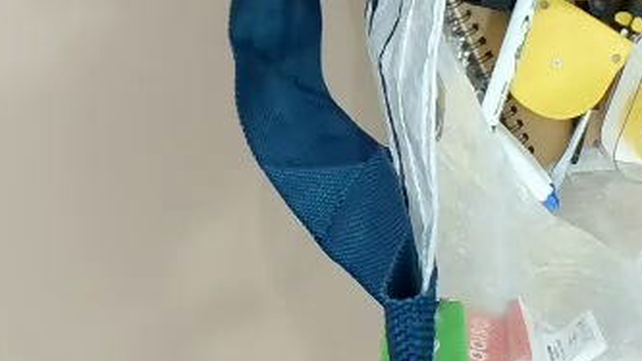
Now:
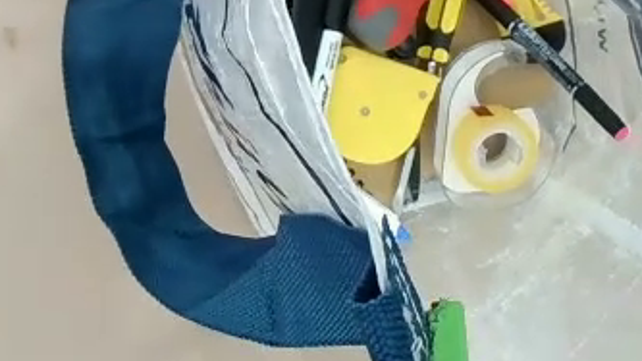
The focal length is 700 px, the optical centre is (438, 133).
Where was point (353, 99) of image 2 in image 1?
[548, 48]
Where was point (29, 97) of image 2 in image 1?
out of view
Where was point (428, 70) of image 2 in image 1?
[623, 35]
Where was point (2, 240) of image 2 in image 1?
[134, 136]
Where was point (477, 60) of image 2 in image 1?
out of view
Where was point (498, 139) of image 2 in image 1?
out of view
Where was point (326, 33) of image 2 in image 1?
out of view
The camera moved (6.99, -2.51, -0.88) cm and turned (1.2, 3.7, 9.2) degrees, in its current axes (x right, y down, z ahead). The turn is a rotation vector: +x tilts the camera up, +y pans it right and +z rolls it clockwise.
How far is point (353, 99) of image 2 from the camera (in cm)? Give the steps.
Match in image 1: (548, 48)
Lens distortion: small
Corrected for the turn = (548, 48) rotated by (-1.2, -3.7, -9.2) degrees = (488, 51)
Parallax in x = 488 - 353 = 135 px
Pixels from centre = 488 - 438 = 50 px
Depth = (focal length * move right - pixels from centre * move ahead) / parallax = (700 * 6.99 - 50 * (-0.88)) / 135 = (4893 - (-44)) / 135 = 4937 / 135 = 36.6 cm
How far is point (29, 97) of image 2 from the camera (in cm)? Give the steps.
Match in image 1: out of view, so can't triangulate
Depth: about 33.9 cm
